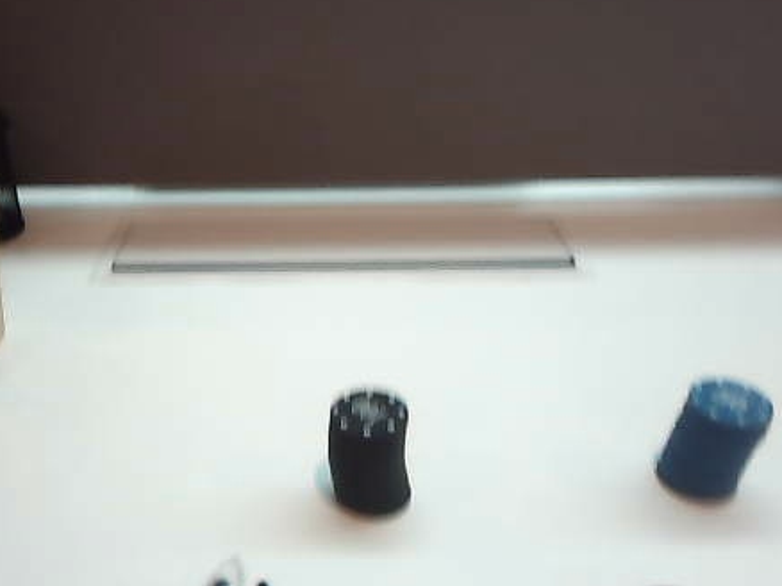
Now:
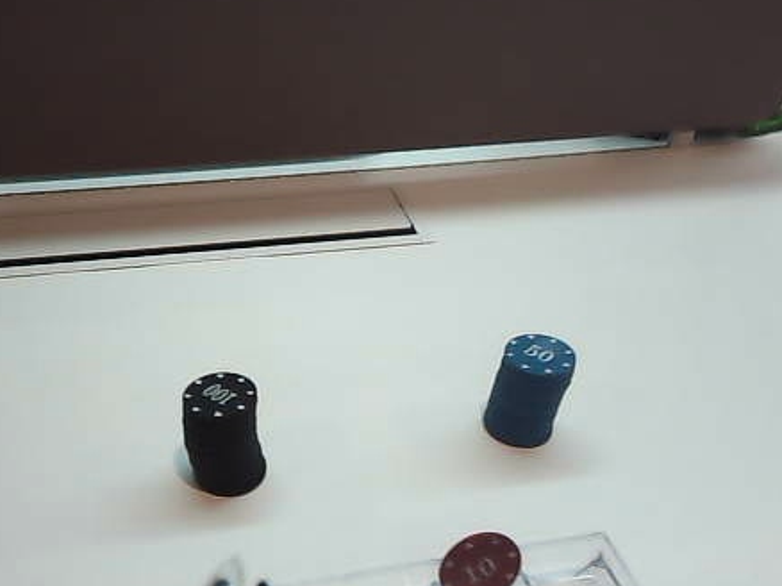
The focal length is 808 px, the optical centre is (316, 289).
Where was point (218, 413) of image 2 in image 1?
[367, 433]
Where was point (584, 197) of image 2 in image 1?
[769, 240]
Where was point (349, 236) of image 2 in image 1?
[503, 264]
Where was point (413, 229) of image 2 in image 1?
[573, 263]
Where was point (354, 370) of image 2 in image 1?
[508, 402]
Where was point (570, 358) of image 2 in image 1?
[767, 410]
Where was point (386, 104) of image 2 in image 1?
[550, 131]
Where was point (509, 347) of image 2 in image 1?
[694, 393]
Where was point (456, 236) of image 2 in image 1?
[621, 272]
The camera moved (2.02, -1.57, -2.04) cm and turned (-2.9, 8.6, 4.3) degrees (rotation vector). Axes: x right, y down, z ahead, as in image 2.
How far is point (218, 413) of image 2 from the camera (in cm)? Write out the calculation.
Match in image 1: (367, 433)
Lens distortion: small
With the camera's turn undone = (367, 433) rotated by (2.9, -8.6, -4.3) degrees = (255, 392)
Disparity in x = 255 - 218 = 37 px
Pixels from centre = 255 - 316 = -61 px
Depth = (focal length × move right - pixels from centre × move ahead) / disparity = (808 × 2.02 - (-61) × (-2.04)) / 37 = (1632.16 - 124.44) / 37 = 1507.72 / 37 = 40.7 cm
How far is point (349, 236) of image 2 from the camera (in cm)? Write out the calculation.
Match in image 1: (503, 264)
Lens distortion: small
With the camera's turn undone = (503, 264) rotated by (2.9, -8.6, -4.3) degrees = (375, 215)
Disparity in x = 375 - 349 = 26 px
Pixels from centre = 375 - 316 = 59 px
Depth = (focal length × move right - pixels from centre × move ahead) / disparity = (808 × 2.02 - 59 × (-2.04)) / 26 = (1632.16 - (-120.36)) / 26 = 1752.52 / 26 = 67.4 cm
